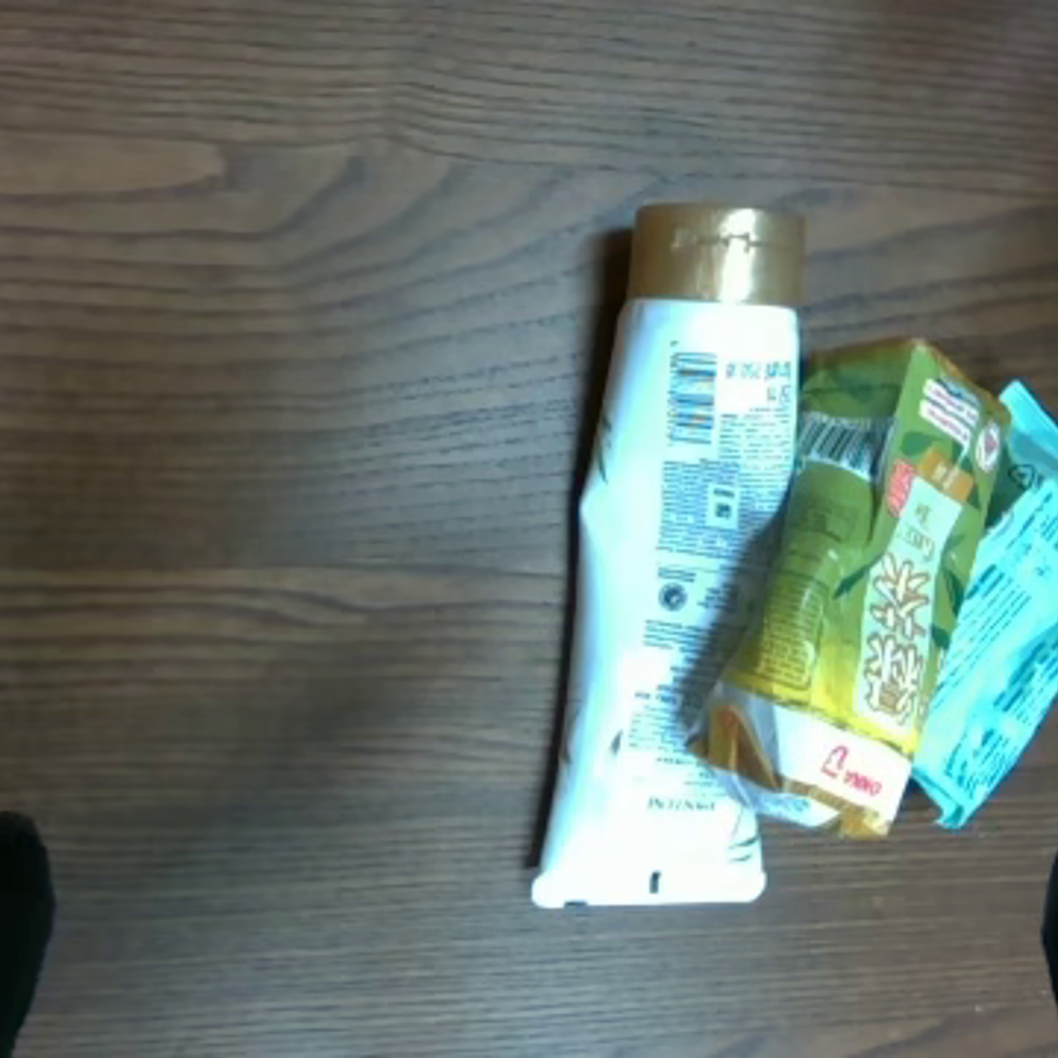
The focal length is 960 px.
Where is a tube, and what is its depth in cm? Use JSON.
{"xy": [650, 841], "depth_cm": 28.6}
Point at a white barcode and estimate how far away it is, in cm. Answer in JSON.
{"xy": [695, 365], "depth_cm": 25.7}
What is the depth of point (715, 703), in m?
0.255
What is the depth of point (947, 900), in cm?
32.9
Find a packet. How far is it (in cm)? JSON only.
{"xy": [818, 700], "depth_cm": 24.2}
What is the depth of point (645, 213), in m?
0.263
